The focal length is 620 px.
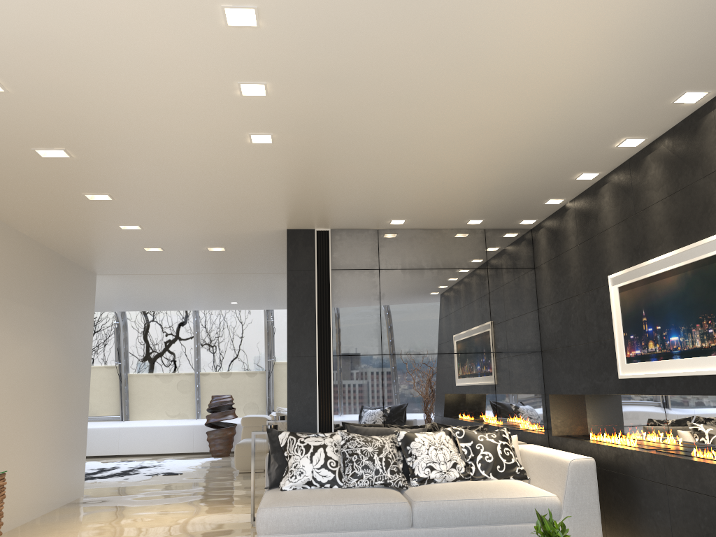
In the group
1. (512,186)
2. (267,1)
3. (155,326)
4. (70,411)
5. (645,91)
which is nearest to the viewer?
(267,1)

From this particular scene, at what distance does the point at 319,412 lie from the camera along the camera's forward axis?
6.09 metres

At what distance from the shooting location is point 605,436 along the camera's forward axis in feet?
17.6

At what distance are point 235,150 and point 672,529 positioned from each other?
12.8 feet

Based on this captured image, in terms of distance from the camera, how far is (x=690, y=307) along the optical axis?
391cm

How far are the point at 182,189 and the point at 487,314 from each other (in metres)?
3.28

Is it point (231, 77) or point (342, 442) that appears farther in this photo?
point (342, 442)

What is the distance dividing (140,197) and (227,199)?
729mm

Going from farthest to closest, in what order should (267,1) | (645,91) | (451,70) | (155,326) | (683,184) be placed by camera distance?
(155,326) → (683,184) → (645,91) → (451,70) → (267,1)

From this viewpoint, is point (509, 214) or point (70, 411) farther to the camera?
point (70, 411)

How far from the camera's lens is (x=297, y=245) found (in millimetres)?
6391

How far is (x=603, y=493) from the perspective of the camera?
509 cm

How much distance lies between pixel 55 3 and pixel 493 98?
7.60 feet

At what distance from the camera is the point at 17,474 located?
6.15 m

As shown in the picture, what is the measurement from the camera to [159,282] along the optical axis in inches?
365

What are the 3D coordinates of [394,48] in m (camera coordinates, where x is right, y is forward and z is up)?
(0.18, 3.08, 1.09)

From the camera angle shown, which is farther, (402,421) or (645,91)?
(402,421)

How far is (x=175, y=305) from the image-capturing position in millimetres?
11685

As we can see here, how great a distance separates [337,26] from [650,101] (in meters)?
2.04

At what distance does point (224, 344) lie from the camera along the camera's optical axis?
539 inches

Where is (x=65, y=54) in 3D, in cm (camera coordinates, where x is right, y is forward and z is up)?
(-144, 305, 106)

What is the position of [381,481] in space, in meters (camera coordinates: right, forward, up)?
(0.19, 5.12, -1.76)

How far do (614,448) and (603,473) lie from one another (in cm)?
32
